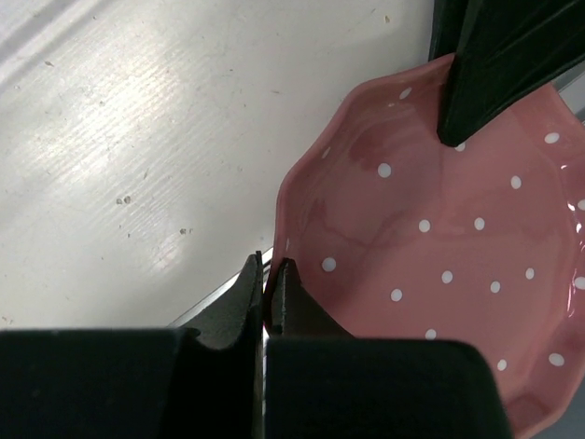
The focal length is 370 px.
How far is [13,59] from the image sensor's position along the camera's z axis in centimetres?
19.5

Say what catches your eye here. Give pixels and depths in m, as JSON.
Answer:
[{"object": "plate", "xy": [440, 247], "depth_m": 0.183}]

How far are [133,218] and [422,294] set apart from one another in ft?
0.577

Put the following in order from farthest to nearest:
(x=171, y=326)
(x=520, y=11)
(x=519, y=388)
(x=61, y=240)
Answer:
(x=171, y=326) → (x=61, y=240) → (x=519, y=388) → (x=520, y=11)

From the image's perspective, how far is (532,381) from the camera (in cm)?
20.1

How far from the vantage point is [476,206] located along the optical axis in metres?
0.185

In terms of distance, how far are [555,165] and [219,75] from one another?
19.0cm

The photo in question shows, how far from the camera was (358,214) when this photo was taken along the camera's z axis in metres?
0.172

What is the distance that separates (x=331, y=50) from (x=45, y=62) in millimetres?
160

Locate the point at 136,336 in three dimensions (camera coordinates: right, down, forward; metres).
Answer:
(-0.014, 0.011, 0.033)

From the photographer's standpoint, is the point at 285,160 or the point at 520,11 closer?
the point at 520,11

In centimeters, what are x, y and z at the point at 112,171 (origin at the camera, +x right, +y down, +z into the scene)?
(-10.9, -2.9, 21.9)

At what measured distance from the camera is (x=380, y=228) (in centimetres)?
17.5

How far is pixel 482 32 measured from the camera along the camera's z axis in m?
0.146

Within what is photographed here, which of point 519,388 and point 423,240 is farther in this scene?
point 519,388

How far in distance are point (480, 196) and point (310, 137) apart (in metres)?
0.103

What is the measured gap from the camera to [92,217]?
8.89 inches

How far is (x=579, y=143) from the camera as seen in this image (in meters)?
0.183
